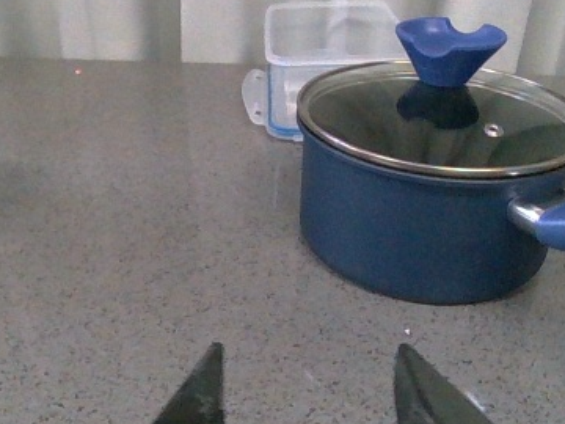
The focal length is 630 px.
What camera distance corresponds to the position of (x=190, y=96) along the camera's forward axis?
633mm

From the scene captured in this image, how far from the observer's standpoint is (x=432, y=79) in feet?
1.160

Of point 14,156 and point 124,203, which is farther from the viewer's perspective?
point 14,156

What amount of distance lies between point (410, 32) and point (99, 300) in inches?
9.05

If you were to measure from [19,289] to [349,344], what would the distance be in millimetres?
190

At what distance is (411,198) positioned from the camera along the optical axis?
316mm

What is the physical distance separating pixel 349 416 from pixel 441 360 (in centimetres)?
6.3

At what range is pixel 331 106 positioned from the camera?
1.219ft

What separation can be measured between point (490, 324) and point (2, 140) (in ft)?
1.390

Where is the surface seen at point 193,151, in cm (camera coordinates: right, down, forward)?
(-7.5, -5.0, 52.1)

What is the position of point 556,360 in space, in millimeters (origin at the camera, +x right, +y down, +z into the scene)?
(136, 74, 318)

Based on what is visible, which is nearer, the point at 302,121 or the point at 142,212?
the point at 302,121

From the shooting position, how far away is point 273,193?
46.0cm

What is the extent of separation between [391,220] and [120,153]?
273 mm

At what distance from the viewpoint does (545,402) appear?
11.58 inches

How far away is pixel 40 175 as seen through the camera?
47.9 centimetres

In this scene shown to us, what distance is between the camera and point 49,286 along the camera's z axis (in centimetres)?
35.7

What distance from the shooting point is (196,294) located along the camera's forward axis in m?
0.353

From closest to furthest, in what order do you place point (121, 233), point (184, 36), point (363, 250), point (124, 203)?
point (363, 250)
point (121, 233)
point (124, 203)
point (184, 36)

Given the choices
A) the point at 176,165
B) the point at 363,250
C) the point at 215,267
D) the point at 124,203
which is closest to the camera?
the point at 363,250

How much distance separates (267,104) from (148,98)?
14.9 cm

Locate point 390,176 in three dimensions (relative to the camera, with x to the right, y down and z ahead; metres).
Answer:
(0.053, -0.017, 0.315)

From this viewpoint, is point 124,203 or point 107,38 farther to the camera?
point 107,38
